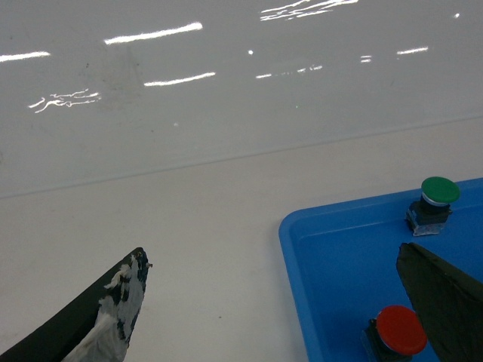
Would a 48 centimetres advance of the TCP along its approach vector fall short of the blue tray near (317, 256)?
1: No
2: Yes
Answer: 1: No
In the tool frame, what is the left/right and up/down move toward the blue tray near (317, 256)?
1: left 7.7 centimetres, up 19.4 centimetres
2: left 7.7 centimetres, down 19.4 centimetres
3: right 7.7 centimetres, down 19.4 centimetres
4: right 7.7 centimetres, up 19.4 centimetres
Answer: 3: right 7.7 centimetres, down 19.4 centimetres
